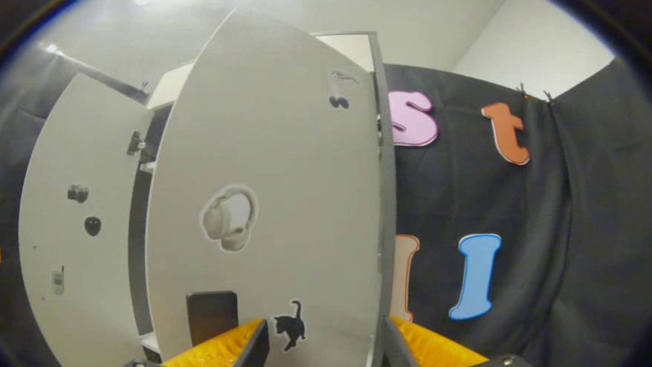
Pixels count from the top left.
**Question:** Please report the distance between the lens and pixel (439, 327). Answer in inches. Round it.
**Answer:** 22

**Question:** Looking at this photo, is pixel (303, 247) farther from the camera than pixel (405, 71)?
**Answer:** No

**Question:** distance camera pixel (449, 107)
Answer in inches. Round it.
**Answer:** 28

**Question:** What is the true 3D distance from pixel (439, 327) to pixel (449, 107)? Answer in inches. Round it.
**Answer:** 33

